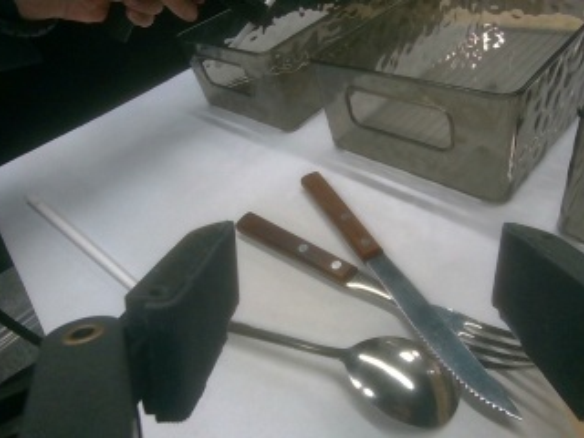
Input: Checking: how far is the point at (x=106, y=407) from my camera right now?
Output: approx. 0.050 m
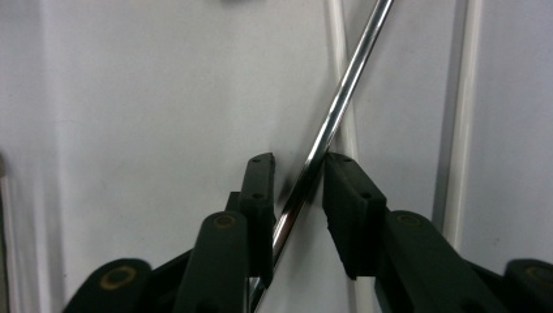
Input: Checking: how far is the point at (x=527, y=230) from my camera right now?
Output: approx. 0.104 m
